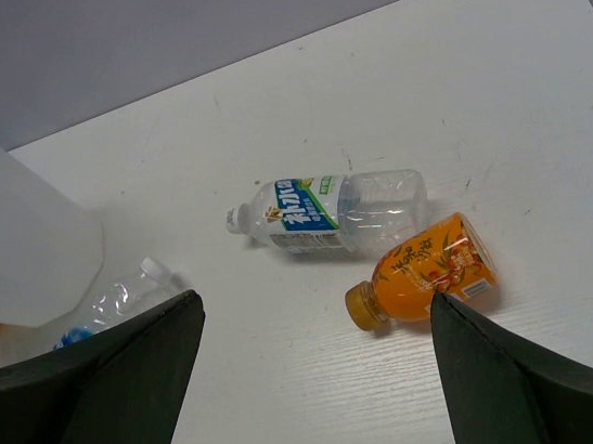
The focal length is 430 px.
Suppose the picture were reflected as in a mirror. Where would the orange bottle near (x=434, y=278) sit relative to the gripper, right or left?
Left
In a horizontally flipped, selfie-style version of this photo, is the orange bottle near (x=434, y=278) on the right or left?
Left
